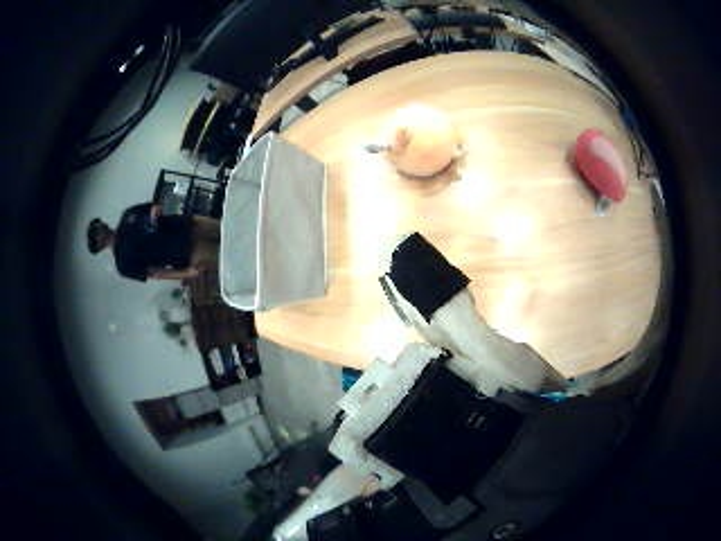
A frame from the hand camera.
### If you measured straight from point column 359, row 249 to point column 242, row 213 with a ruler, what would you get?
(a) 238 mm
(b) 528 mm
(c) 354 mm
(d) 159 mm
(c) 354 mm

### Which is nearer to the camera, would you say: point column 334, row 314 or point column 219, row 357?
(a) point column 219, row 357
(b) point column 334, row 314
(b) point column 334, row 314

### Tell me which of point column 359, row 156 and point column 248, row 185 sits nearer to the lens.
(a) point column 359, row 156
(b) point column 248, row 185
(a) point column 359, row 156

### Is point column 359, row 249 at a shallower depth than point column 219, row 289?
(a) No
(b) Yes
(b) Yes

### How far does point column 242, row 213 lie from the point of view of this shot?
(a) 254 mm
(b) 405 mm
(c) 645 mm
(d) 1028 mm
(b) 405 mm

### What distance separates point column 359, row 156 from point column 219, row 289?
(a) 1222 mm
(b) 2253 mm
(b) 2253 mm

